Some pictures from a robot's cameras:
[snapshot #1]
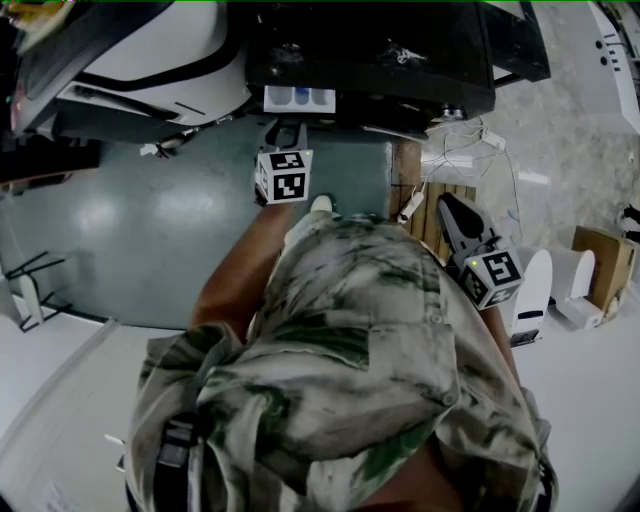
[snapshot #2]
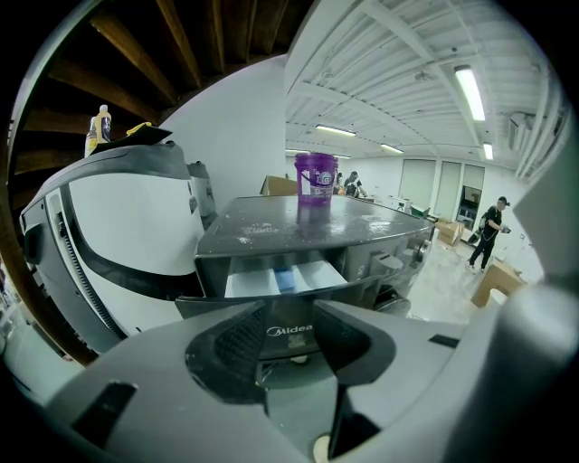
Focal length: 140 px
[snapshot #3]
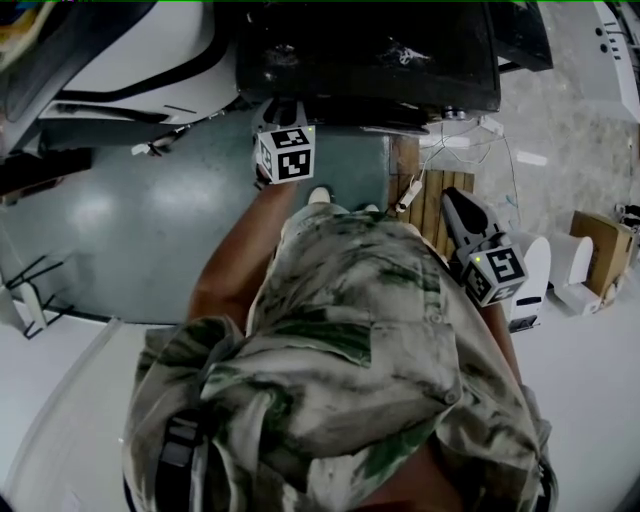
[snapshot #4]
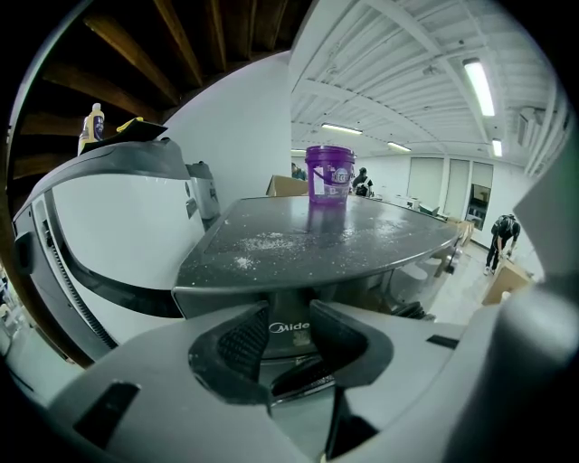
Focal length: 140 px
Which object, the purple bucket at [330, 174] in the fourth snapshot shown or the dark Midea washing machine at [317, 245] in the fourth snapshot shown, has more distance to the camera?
purple bucket
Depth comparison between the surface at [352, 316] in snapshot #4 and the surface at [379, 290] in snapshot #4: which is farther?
surface at [379, 290] in snapshot #4
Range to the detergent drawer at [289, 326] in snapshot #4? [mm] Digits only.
125
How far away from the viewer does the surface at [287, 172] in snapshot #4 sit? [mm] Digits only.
1515
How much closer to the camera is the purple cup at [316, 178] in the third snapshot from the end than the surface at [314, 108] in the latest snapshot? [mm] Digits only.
2078
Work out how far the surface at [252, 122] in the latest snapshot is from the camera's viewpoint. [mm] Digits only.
1195
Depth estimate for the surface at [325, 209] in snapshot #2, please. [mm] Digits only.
413
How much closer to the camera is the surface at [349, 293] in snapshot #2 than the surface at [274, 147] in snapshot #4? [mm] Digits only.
1243
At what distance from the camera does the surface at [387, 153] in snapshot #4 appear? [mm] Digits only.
4227
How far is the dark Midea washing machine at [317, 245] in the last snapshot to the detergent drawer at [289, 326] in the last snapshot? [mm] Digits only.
99
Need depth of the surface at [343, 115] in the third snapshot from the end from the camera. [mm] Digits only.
2594
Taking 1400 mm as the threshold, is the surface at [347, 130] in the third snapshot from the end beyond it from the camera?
Yes
